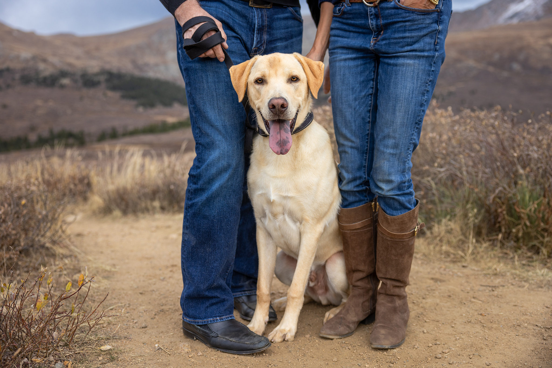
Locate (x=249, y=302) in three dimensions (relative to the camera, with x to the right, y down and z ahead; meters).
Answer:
(-0.18, 0.78, 2.55)

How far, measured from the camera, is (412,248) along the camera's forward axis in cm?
214

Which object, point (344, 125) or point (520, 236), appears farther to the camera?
point (520, 236)

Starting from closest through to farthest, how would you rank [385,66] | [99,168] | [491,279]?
[385,66]
[491,279]
[99,168]

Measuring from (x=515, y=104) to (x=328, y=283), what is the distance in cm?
1937

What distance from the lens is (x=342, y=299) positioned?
8.06 feet

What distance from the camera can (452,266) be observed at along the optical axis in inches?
127

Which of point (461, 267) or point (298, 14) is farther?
point (461, 267)

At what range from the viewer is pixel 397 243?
82.8 inches

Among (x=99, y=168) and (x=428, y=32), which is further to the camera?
(x=99, y=168)

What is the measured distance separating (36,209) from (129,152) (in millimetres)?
3329

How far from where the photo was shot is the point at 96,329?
210 centimetres

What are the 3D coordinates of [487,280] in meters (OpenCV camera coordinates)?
(1.58, 0.72, 2.90)

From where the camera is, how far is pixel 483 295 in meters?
2.65

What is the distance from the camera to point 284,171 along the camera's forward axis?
214 cm

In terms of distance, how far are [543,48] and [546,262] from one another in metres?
30.7

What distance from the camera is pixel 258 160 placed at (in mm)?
2223

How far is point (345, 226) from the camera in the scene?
2.25 m

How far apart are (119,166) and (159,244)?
355 cm

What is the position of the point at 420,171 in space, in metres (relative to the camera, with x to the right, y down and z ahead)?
(1.52, -0.14, 4.09)

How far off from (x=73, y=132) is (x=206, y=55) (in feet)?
64.5

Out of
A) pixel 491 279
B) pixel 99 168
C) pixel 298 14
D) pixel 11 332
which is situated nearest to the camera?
pixel 11 332

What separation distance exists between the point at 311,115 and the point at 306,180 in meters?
0.43
